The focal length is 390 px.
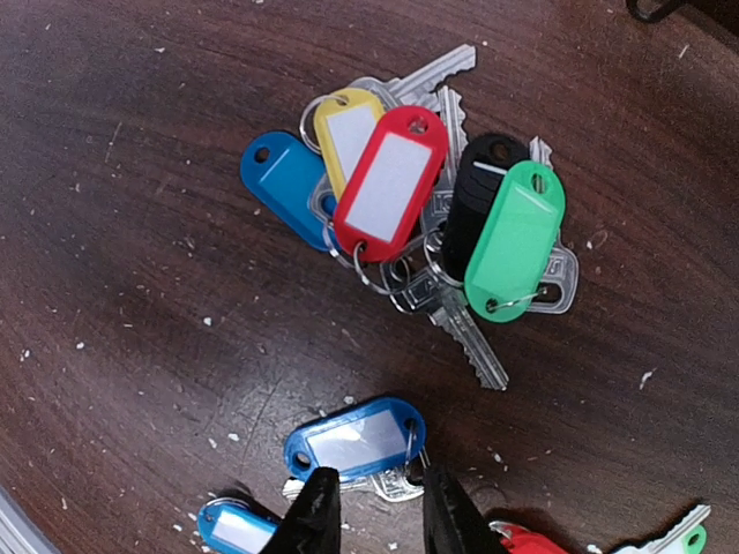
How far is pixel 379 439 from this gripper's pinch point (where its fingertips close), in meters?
0.022

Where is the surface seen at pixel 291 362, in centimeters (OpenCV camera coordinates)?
(-2.6, 2.8, 12.1)

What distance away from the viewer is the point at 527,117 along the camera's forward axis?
112 millimetres

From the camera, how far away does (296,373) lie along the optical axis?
0.121 metres

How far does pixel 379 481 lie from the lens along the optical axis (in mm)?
115

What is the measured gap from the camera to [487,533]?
6.0 centimetres

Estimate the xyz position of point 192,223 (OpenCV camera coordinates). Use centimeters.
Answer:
(-6.4, -1.8, 12.7)

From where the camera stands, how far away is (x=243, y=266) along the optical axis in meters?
0.124

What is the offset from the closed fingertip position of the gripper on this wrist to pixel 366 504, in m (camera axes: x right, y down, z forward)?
(-0.004, 0.023, 0.024)

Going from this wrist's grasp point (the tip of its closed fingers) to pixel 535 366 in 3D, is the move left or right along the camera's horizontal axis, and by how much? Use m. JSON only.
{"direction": "right", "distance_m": 0.047}

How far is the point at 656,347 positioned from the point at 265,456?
0.451 feet

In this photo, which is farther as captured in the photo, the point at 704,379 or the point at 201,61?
the point at 201,61

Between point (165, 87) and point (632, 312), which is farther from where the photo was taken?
point (165, 87)

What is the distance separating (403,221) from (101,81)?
157mm

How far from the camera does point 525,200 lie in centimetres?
10.5

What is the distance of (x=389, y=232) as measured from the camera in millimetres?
109

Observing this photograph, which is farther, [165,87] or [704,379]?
[165,87]

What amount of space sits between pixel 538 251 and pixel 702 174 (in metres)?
0.076

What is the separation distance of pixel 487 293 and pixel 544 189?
0.118 ft

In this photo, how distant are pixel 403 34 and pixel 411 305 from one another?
0.092 m

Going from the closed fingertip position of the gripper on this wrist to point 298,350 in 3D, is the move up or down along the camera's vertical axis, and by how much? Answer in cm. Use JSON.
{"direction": "up", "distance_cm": 3.1}

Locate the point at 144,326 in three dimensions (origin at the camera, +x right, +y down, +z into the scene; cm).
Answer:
(-8.6, 2.0, 12.9)

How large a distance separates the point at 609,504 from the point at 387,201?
130mm

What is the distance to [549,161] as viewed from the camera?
0.110 metres

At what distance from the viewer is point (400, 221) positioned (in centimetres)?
10.9
